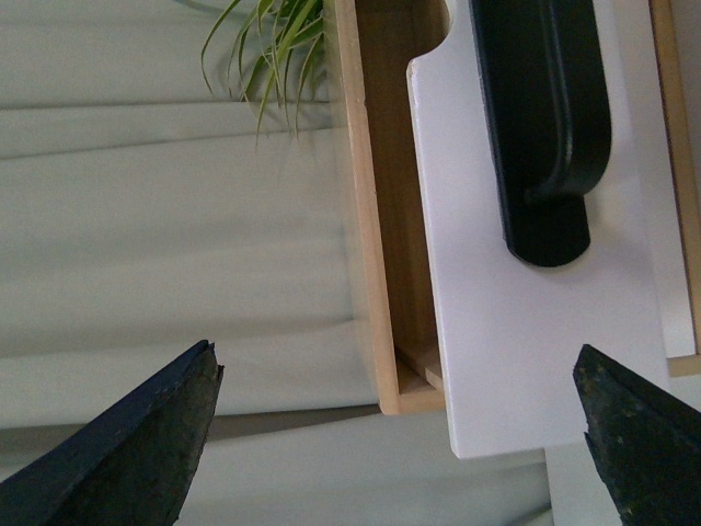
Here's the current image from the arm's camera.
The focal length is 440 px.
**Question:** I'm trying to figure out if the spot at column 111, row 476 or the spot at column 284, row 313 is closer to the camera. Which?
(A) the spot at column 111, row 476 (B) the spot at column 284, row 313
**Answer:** (A)

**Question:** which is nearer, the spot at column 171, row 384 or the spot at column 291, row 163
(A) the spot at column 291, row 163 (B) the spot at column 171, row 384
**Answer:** (B)

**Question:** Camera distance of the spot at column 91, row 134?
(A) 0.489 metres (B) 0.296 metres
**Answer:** (A)

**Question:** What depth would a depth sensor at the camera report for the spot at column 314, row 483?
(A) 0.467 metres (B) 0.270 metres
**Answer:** (A)

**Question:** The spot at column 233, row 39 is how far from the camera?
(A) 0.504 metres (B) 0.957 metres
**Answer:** (A)

